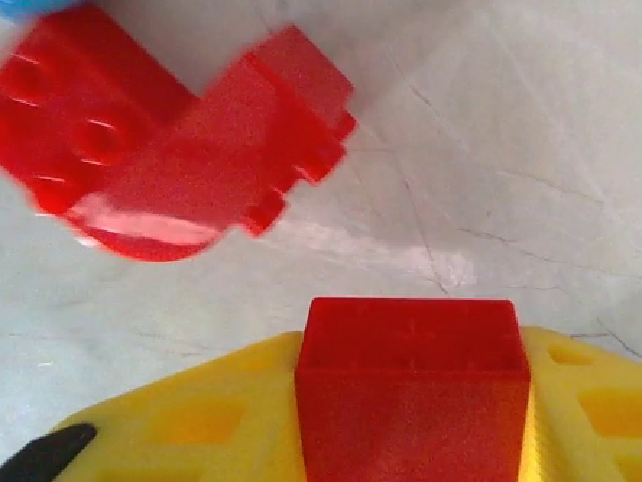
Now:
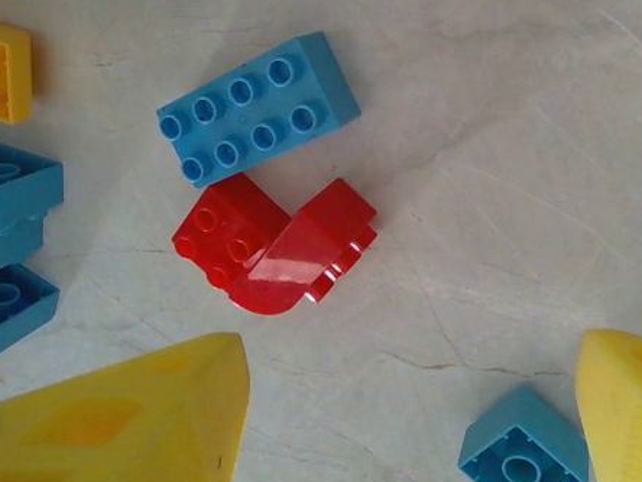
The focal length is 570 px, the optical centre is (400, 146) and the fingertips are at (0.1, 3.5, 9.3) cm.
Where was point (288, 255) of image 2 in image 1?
[199, 152]
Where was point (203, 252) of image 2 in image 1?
[20, 147]
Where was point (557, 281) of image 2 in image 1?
[631, 201]
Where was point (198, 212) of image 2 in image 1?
[13, 64]
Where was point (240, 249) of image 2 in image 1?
[100, 139]
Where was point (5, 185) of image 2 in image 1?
out of view
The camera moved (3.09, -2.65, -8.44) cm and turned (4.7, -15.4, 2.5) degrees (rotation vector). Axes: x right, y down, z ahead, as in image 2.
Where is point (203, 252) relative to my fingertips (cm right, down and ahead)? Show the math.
Match in image 1: (20, 147)
Lens distortion: small
With the camera's turn undone = (20, 147) rotated by (-4.7, 15.4, -2.5) degrees = (212, 203)
Shift in y = 203 - 252 = -49 px
Pixels from centre = 203 - 146 = 57 px
Depth = (focal length · move down - pixels from centre · move ahead) / shift = (570 · (-2.65) - 57 · (-8.44)) / (-49) = (-1510.5 - (-481.08)) / (-49) = -1029.42 / (-49) = 21.0 cm
Right of the camera = (x - centre x) · depth / focal length = (203 - 400) · 21.0 / 570 = -7.3 cm
Down from the camera = (y - centre y) · depth / focal length = (252 - 146) · 21.0 / 570 = 3.9 cm
Offset = (right, down, depth) - fingertips = (-7.3, 3.9, 21.0) - (0.1, 3.5, 9.3) = (-7.4, 0.4, 11.7) cm
Is that point where the fingertips would close? no
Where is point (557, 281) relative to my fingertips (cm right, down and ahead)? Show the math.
Match in image 1: (631, 201)
Lens distortion: small
With the camera's turn undone = (631, 201) rotated by (-4.7, 15.4, -2.5) degrees = (845, 247)
Shift in x = 845 - 557 = 288 px
Pixels from centre = 845 - 400 = 445 px
Depth = (focal length · move right - pixels from centre · move ahead) / shift = (570 · 3.09 - 445 · (-8.44)) / 288 = (1761.3 - (-3755.8)) / 288 = 5517.1 / 288 = 19.2 cm
Right of the camera = (x - centre x) · depth / focal length = (557 - 400) · 19.2 / 570 = 5.3 cm
Down from the camera = (y - centre y) · depth / focal length = (281 - 146) · 19.2 / 570 = 4.5 cm
Offset = (right, down, depth) - fingertips = (5.3, 4.5, 19.2) - (0.1, 3.5, 9.3) = (5.2, 1.0, 9.9) cm
Is that point where the fingertips would close? no
